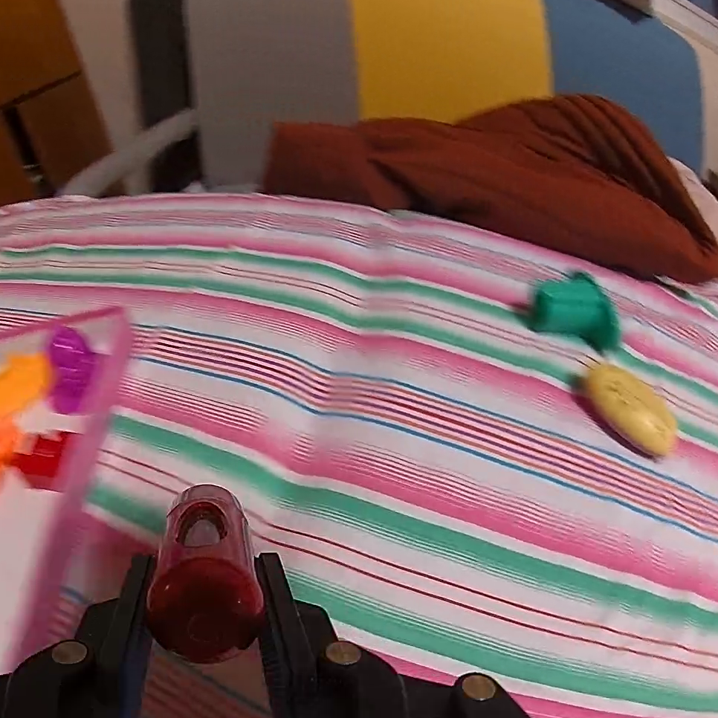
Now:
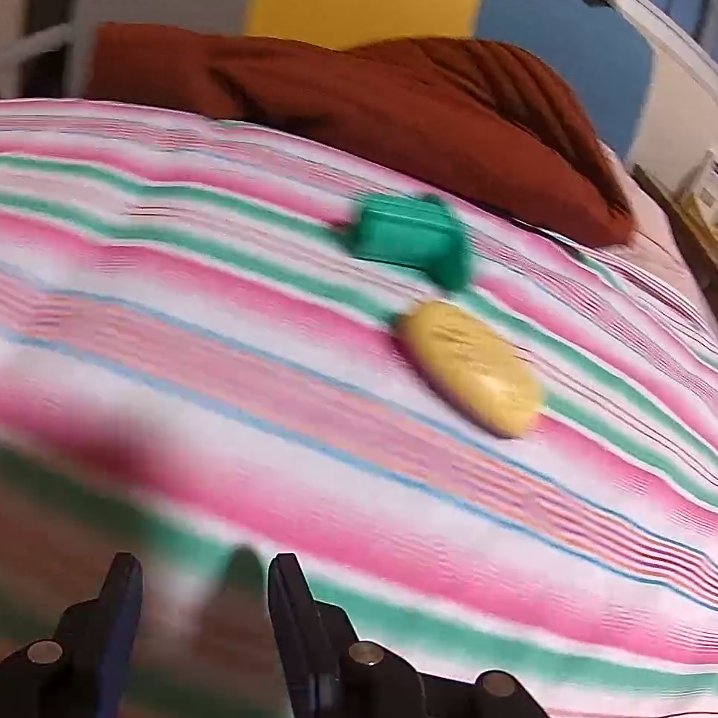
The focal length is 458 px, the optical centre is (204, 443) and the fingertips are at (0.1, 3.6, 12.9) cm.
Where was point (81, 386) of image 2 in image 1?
[386, 448]
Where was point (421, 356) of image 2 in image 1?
[598, 406]
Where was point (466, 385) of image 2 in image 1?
[629, 423]
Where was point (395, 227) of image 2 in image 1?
[563, 307]
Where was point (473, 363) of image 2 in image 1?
[631, 406]
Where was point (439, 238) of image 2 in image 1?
[596, 312]
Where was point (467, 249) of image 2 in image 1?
[613, 315]
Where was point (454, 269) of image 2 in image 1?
[606, 333]
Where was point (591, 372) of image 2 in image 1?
[707, 397]
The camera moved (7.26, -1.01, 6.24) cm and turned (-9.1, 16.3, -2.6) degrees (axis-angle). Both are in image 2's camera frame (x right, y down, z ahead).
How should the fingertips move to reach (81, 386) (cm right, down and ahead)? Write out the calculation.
Same point in image 1: (386, 448)
Lens distortion: too large to triangulate
Estimated depth ≈ 16.9 cm
Right of the camera ≈ -4.7 cm
Down from the camera ≈ -2.2 cm
From the fingertips = (right, down, depth) - fingertips = (-4.7, -2.2, 16.9) - (0.1, 3.6, 12.9) = (-4.8, -5.8, 4.0) cm
Between the fingers? no
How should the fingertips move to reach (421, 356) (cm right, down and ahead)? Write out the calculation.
Same point in image 1: (598, 406)
Lens distortion: too large to triangulate
Estimated depth ≈ 17.7 cm
Right of the camera ≈ 9.2 cm
Down from the camera ≈ -3.7 cm
From the fingertips = (right, down, depth) - fingertips = (9.2, -3.7, 17.7) - (0.1, 3.6, 12.9) = (9.1, -7.3, 4.8) cm
Between the fingers? no
